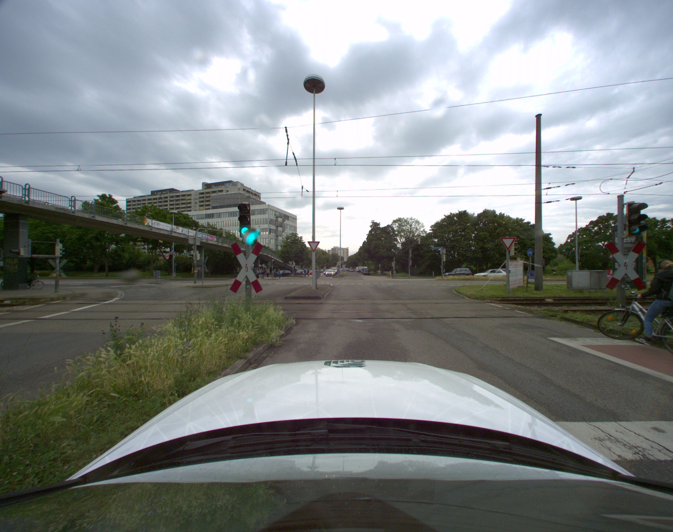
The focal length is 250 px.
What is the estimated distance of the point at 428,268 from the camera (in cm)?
5908

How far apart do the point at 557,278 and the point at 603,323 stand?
31403 mm

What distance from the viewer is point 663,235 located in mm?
46378

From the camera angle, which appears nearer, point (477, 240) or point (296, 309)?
point (296, 309)

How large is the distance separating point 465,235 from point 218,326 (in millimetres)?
54611

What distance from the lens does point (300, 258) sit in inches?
2051

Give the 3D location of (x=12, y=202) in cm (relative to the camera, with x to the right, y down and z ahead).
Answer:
(-2068, -385, 1586)

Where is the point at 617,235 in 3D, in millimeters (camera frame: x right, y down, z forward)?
(19234, -1982, 17511)

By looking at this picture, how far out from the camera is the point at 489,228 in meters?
51.2

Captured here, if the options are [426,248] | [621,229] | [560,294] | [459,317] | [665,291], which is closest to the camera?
[665,291]

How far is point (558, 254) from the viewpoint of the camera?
50.0m

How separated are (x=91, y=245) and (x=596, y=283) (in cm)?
7258

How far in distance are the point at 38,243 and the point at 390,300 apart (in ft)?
70.4

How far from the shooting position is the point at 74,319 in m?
8.14

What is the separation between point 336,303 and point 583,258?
64.8 metres

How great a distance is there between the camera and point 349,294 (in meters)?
14.8

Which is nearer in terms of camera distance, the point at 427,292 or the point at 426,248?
the point at 427,292

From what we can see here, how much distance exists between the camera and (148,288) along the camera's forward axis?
19.3m

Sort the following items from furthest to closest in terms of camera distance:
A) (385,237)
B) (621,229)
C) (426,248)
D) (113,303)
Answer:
(385,237) > (426,248) > (621,229) > (113,303)

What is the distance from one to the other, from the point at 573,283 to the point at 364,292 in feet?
41.0

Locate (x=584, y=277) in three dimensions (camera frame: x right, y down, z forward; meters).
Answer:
(14.57, 0.73, 15.08)

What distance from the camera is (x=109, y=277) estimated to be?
2210 inches
